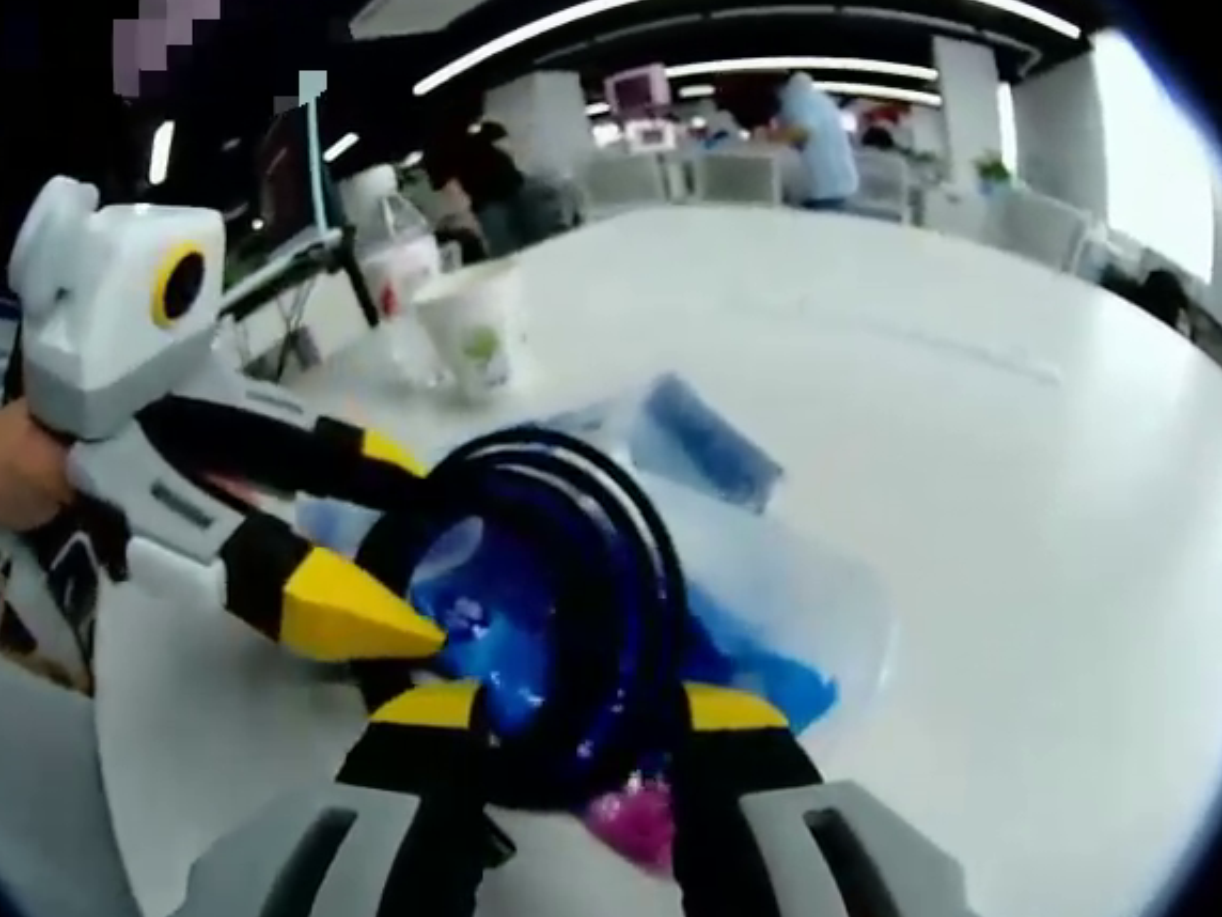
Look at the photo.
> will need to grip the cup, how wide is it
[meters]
0.058
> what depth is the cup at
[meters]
0.241
